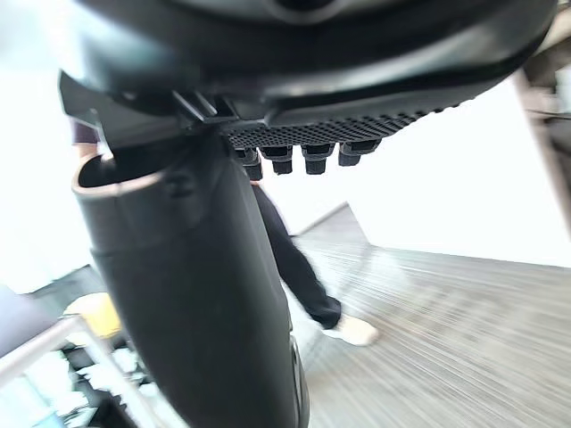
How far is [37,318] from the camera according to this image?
2.884ft

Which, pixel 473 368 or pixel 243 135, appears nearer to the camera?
pixel 243 135

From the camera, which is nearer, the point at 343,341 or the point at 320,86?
the point at 320,86

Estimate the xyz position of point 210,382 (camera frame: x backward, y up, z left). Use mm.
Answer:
(-69, -42, 20)

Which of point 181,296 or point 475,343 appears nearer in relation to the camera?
point 181,296

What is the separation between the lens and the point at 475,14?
4.0cm

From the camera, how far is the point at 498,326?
0.820 metres

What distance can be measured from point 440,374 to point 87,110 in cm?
99.9

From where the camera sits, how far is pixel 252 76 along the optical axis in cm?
4.8

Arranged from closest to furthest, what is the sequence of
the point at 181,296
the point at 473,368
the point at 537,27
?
1. the point at 537,27
2. the point at 181,296
3. the point at 473,368

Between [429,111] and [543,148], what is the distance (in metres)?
1.065

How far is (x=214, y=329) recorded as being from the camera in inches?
2.62

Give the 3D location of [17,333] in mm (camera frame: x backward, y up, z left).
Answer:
(-859, -379, 887)

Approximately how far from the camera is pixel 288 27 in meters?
0.042

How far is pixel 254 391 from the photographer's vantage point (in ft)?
0.242

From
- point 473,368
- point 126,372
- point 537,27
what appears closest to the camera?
point 537,27

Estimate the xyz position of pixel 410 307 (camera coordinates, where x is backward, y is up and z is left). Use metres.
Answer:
(-1.114, -0.370, -0.502)

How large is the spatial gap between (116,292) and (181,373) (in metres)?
0.026

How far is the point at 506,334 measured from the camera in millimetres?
783

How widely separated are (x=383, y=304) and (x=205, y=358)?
130.1 cm

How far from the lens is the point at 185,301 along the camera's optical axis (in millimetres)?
64

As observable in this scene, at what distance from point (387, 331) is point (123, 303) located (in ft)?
3.821
